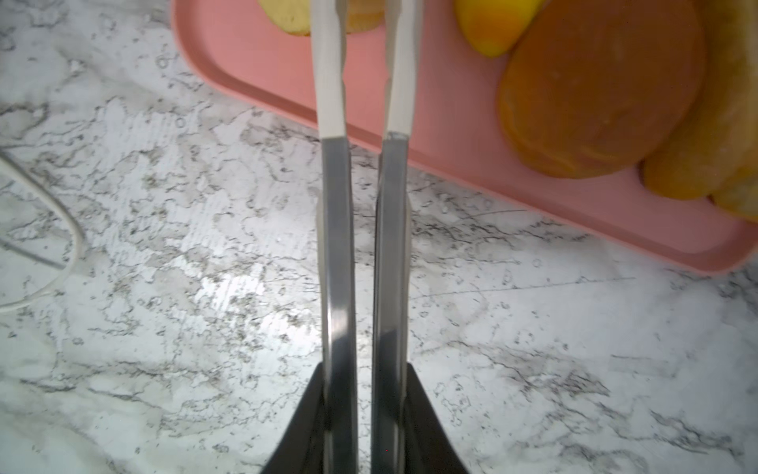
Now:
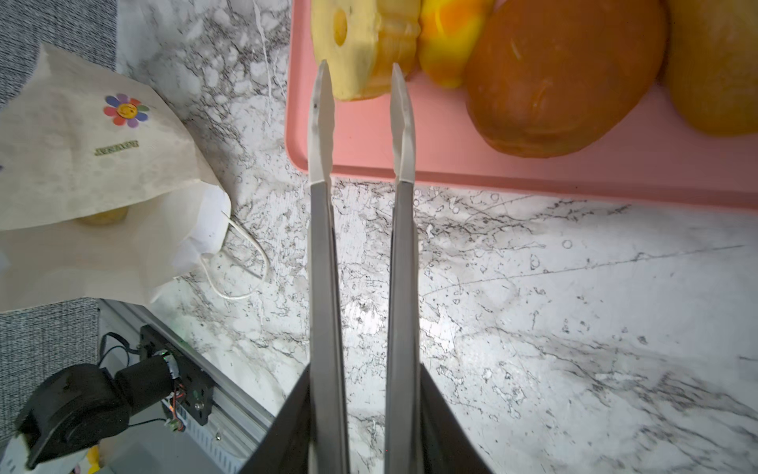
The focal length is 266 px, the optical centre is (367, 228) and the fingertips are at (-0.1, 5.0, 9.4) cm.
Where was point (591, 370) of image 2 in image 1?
[526, 374]
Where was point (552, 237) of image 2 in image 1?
[527, 254]
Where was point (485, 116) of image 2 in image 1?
[545, 111]
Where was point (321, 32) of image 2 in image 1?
out of view
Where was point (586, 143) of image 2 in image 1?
[601, 175]
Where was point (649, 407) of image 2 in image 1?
[555, 397]
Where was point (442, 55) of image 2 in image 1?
[503, 8]
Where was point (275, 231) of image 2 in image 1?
[115, 181]
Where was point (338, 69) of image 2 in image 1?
out of view
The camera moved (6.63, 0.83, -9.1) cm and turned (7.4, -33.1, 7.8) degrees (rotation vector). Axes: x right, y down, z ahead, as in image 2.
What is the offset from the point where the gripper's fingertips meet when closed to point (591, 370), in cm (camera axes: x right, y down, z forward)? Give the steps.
Match in image 1: (526, 374)
Lens distortion: small
With the camera's turn undone = (526, 374) rotated by (-7.4, 33.1, -7.8) degrees = (1057, 558)
Parallax in x = 1057 − 591 = 466 px
Pixels from centre = 1057 − 367 = 690 px
Depth = (focal length × move right − pixels from centre × move ahead) / parallax = (266 × 6.63 − 690 × (-9.1)) / 466 = (1763.58 − (-6279)) / 466 = 8042.58 / 466 = 17.3 cm
Right of the camera ≈ 14.6 cm
Down from the camera ≈ 8.7 cm
Offset = (right, down, depth) − fingertips = (14.6, 8.7, 17.3) − (-0.1, 5.0, 9.4) = (14.7, 3.7, 7.9) cm
Between the fingers? no
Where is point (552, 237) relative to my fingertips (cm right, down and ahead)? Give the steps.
Match in image 1: (527, 254)
Lens distortion: small
With the camera's turn undone = (527, 254) rotated by (-7.4, 33.1, -7.8) degrees = (938, 271)
Parallax in x = 938 − 552 = 386 px
Pixels from centre = 938 − 367 = 571 px
Depth = (focal length × move right − pixels from centre × move ahead) / parallax = (266 × 6.63 − 571 × (-9.1)) / 386 = (1763.58 − (-5196.1)) / 386 = 6959.68 / 386 = 18.0 cm
Right of the camera = (x − centre x) × depth / focal length = (552 − 367) × 18.0 / 266 = 12.5 cm
Down from the camera = (y − centre y) × depth / focal length = (237 − 228) × 18.0 / 266 = 0.6 cm
Offset = (right, down, depth) − fingertips = (12.5, 0.6, 18.0) − (-0.1, 5.0, 9.4) = (12.6, -4.4, 8.6) cm
Between the fingers? no
